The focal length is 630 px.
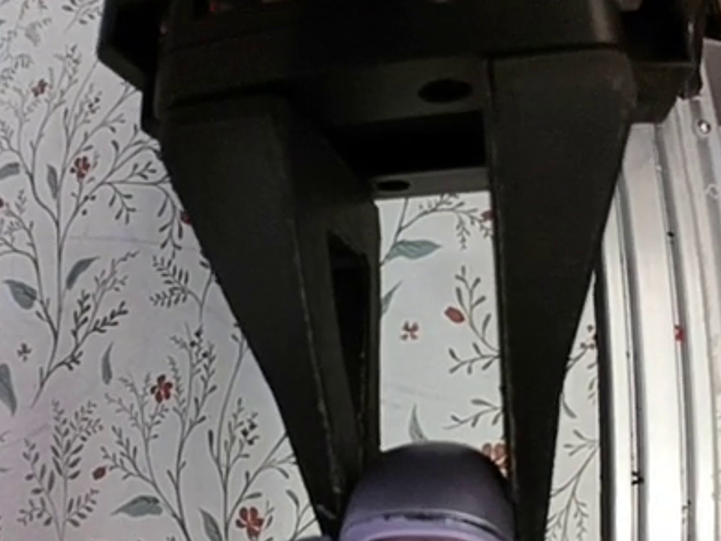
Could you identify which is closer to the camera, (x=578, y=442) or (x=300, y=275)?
(x=300, y=275)

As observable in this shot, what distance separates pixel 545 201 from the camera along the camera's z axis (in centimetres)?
8.0

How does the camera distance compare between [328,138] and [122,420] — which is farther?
[122,420]

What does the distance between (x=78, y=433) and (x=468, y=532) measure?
0.316 metres

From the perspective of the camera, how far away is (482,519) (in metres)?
0.083

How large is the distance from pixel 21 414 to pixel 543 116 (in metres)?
0.368

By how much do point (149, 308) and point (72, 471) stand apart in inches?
4.20

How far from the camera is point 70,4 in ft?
1.458

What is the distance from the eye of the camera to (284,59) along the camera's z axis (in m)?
0.083

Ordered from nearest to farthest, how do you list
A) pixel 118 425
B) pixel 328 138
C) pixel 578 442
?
pixel 328 138 → pixel 578 442 → pixel 118 425

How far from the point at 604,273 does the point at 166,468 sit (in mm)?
266

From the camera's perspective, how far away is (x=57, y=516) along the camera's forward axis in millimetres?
321

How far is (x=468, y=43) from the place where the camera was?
0.078m

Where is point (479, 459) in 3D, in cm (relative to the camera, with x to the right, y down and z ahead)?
(1.9, 3.0, 9.5)

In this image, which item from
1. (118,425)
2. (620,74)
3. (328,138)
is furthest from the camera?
(118,425)

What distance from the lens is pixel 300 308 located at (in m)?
0.089

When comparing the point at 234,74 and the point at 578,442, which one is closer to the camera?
the point at 234,74

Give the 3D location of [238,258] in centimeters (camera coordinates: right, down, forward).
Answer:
(-1.8, -0.2, 9.0)

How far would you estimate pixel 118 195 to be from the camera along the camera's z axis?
37.9cm

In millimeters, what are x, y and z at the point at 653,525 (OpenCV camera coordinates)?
(152, 133, 285)

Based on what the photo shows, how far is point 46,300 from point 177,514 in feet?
0.513

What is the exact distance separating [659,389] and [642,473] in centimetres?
4.7

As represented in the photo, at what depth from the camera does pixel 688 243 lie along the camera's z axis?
32.9 centimetres
